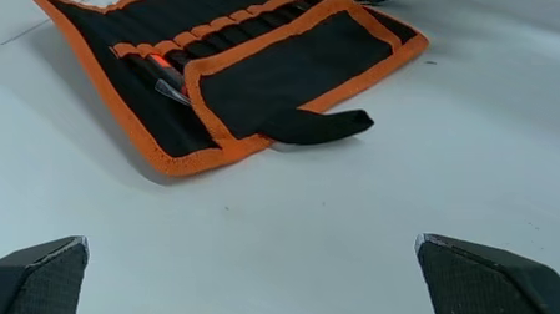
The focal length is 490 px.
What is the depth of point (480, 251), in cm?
8.6
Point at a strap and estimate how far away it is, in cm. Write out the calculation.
Location: (317, 125)
Opposite edges: (261, 127), (369, 127)
Apparent size = 369 - 261 = 108 px
Physical size ≈ 5.4 cm
Distance = focal length × physical size / apparent size = 490 × 5.4 / 108 = 24.5 cm
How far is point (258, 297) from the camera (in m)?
0.188
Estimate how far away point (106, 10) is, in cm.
33.1
